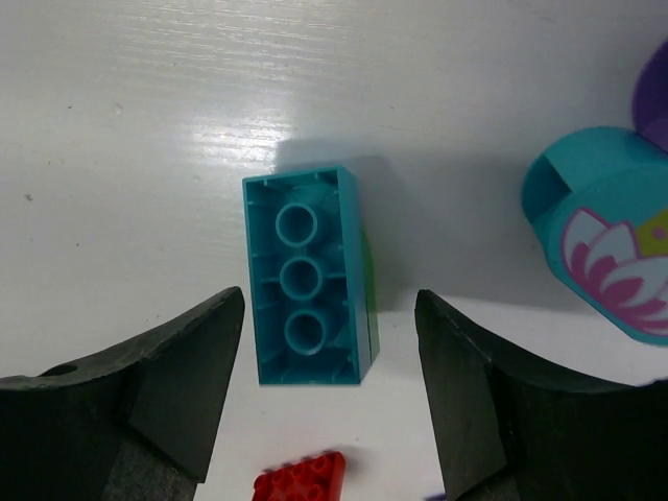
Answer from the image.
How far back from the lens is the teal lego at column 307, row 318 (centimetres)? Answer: 13.1
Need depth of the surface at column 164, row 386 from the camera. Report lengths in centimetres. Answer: 8.8
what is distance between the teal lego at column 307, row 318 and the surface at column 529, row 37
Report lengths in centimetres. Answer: 10.2
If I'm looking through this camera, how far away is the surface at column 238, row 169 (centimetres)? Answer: 14.2
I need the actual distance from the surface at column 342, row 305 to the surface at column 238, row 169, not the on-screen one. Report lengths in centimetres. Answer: 5.9
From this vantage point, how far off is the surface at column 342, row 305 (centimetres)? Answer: 13.0
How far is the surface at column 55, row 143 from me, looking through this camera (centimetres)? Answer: 14.8
